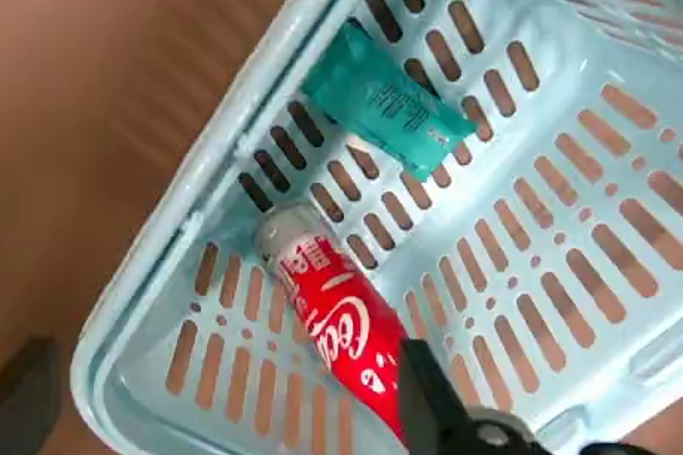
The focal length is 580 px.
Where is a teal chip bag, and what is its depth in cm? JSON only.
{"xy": [354, 85], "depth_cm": 35.8}
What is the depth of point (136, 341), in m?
0.307
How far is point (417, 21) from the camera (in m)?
0.364
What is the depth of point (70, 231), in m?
0.453
